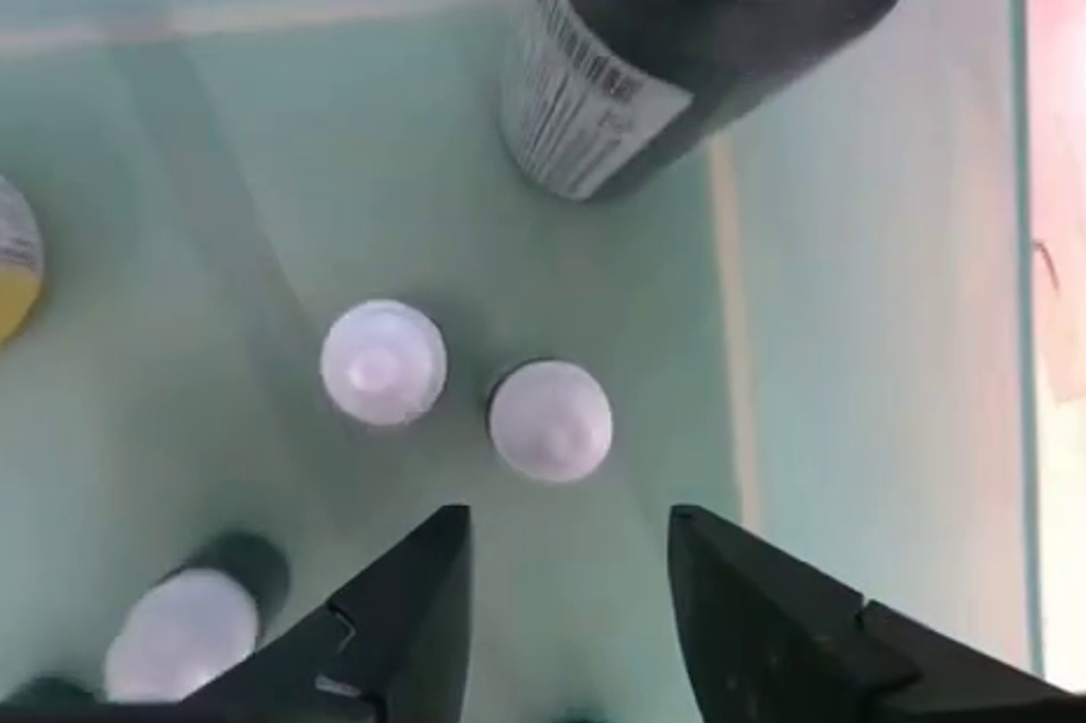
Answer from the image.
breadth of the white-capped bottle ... 0.7 in
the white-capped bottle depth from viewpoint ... 4.0 in
